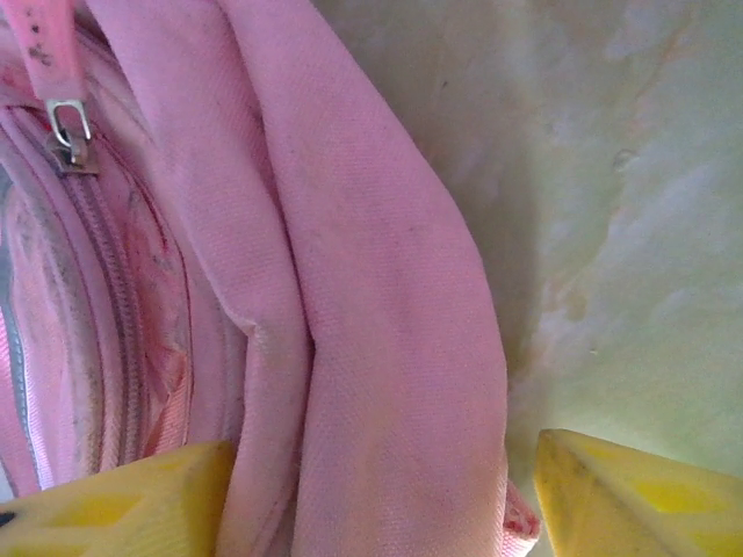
Question: Relative to the pink strap located at <42, 23>, is steering to the right a move away from or toward it?
Answer: Away from.

Question: On a round trip from its current spot to the pink strap located at <42, 23> and back, does the gripper's return leg head left in the camera view?
Answer: No.

